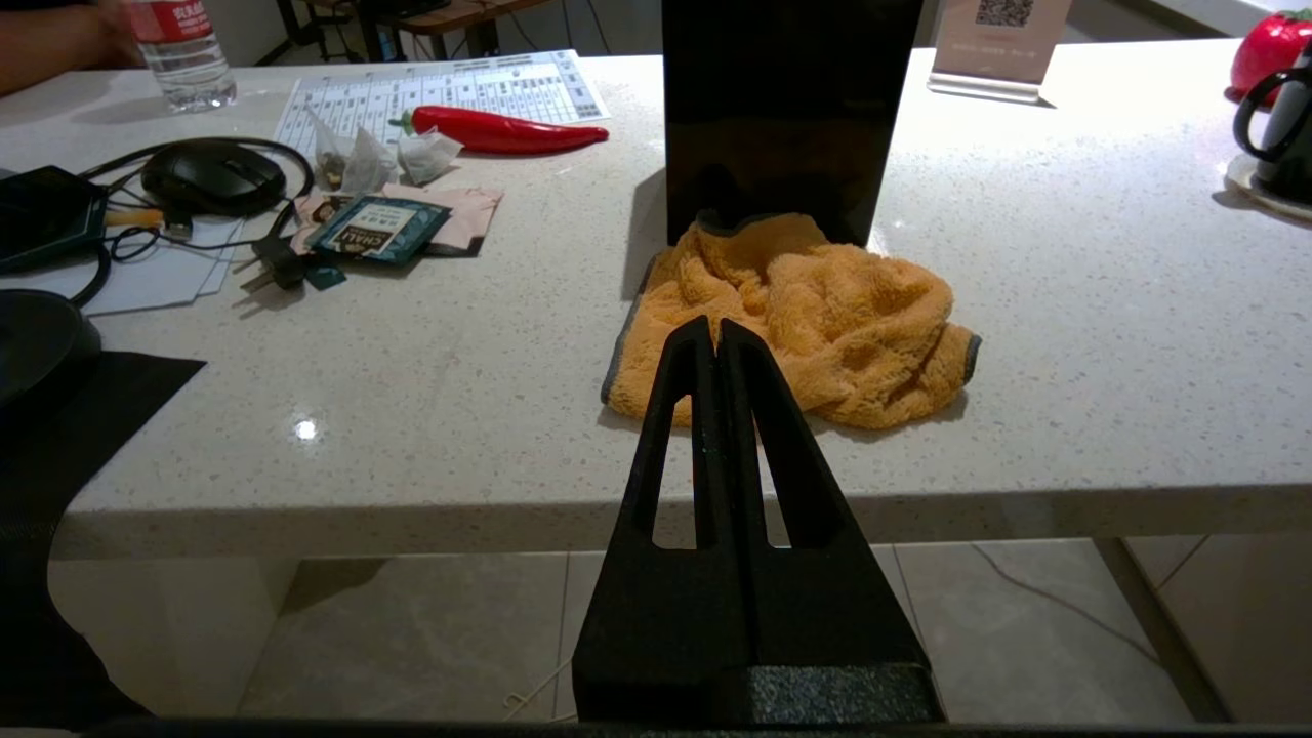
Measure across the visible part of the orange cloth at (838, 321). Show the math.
True span ~ 17.6 cm
Endpoints: (630, 312), (964, 327)
Span in pixels = sqrt((964 - 630)**2 + (327 - 312)**2) = 334 px
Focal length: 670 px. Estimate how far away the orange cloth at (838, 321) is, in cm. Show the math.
Distance from the camera = focal length * true span / span in pixels = 670 * 17.6 / 334 = 35.3 cm
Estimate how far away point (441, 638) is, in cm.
109.0
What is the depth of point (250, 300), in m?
0.404
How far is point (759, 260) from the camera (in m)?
0.397
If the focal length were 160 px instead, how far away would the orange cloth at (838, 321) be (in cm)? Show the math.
Distance from the camera = focal length * true span / span in pixels = 160 * 17.6 / 334 = 8.4 cm
